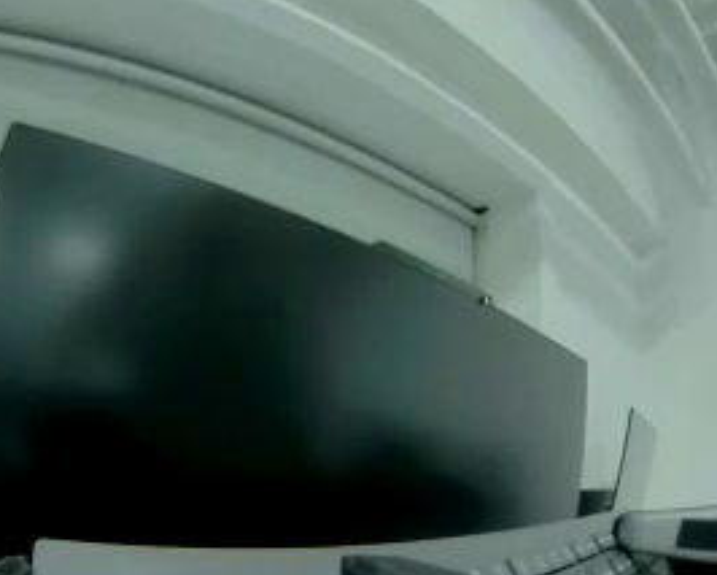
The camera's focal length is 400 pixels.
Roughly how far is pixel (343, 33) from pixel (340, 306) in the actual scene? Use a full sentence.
Taking depth into account, pixel (343, 33) and pixel (340, 306) are 92.0 centimetres apart.
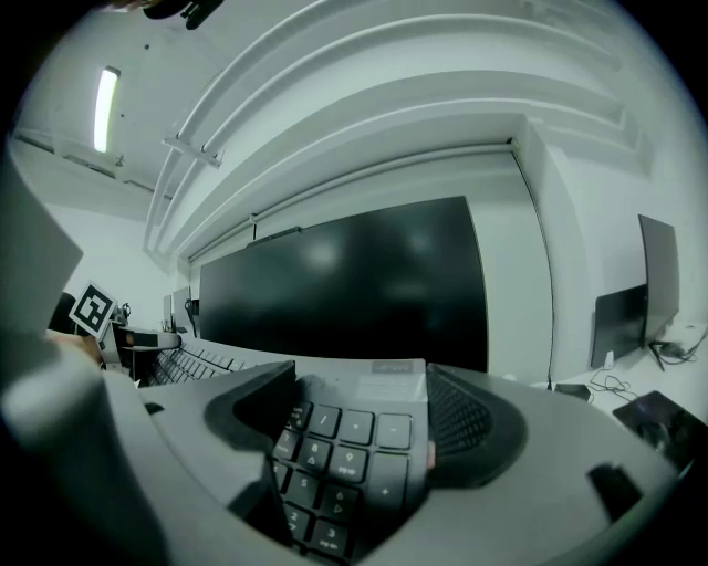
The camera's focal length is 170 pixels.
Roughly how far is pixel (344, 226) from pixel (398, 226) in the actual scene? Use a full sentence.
Taking depth into account, pixel (344, 226) and pixel (398, 226) are 6.6 centimetres apart.
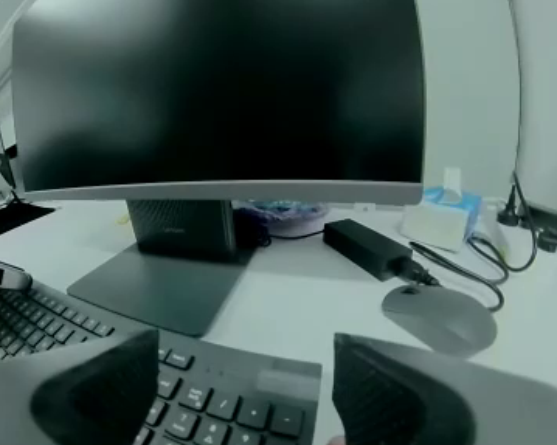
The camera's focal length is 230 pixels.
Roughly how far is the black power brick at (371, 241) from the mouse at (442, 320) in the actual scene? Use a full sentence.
Taking depth into account, the black power brick at (371, 241) and the mouse at (442, 320) are 13.9 centimetres apart.
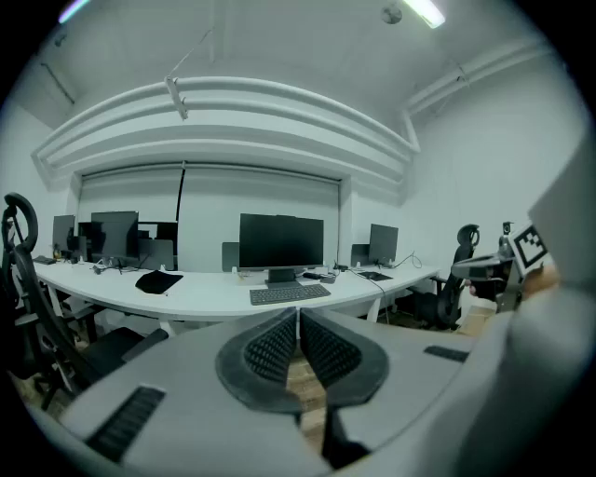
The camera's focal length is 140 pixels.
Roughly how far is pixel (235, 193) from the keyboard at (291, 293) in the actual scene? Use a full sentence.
Taking depth into account, pixel (235, 193) and the keyboard at (291, 293) are 113.2 centimetres apart.
